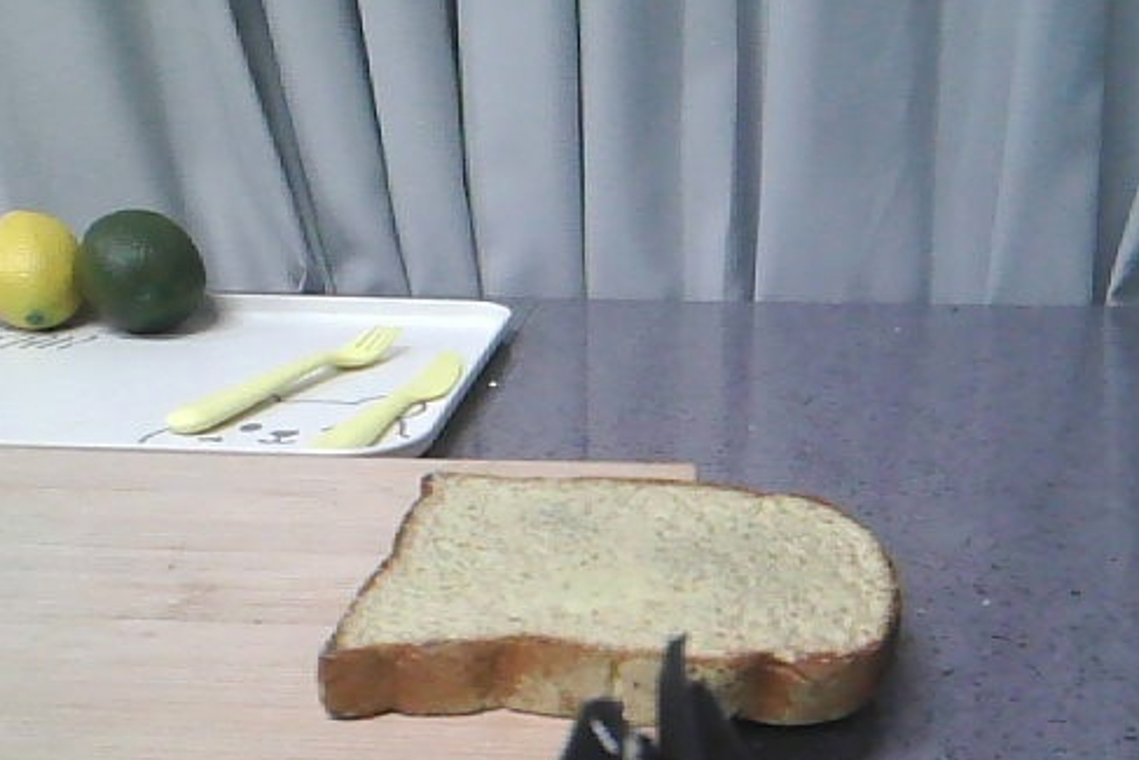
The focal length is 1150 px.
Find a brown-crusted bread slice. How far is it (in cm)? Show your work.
Position in the image: (525, 595)
Edge pixels: (355, 594), (898, 606)
Span in the image = sqrt((898 - 355)**2 + (606 - 594)**2) = 543 px
True span ~ 14.1 cm
Distance = focal length * true span / span in the image = 1150 * 14.1 / 543 = 29.9 cm
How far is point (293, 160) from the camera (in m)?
0.761
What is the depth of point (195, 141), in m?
0.753
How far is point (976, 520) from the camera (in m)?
0.431
